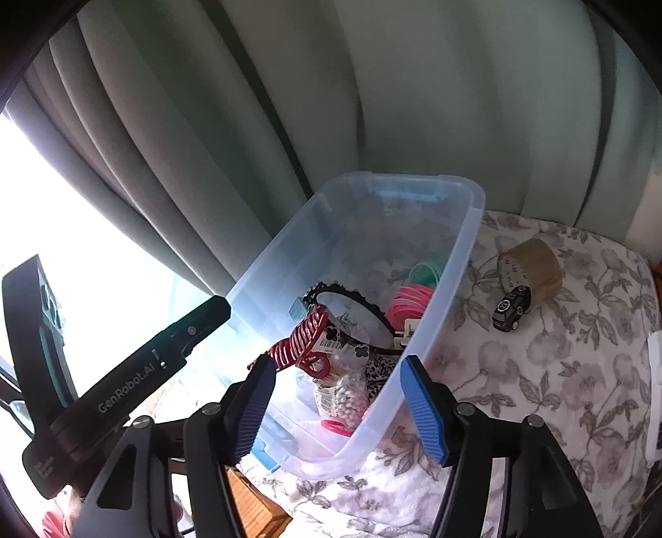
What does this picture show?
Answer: It shows a gripper with blue-padded fingers in front of a clear plastic tub of small odds and ends, set on a flowery cloth beside a curtain.
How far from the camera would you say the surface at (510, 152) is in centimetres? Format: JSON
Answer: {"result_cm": 25.8}
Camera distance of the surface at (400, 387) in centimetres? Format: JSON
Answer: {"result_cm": 14.2}
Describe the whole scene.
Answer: A translucent plastic container holding a jumble of small items, some red, pink, black and green, sits on a floral-patterned cloth. A small black toy car and a brown cylindrical object lie on the cloth to its right, and a grey-green curtain hangs behind. Black gripper fingers with blue pads reach in from the bottom of the view, and bright light comes in at the left.
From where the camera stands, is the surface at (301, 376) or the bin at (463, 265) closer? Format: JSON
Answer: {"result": "bin at (463, 265)"}
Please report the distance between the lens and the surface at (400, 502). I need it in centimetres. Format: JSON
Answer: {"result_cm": 20.0}
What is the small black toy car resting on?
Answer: The toy car is on the floral-patterned cloth.
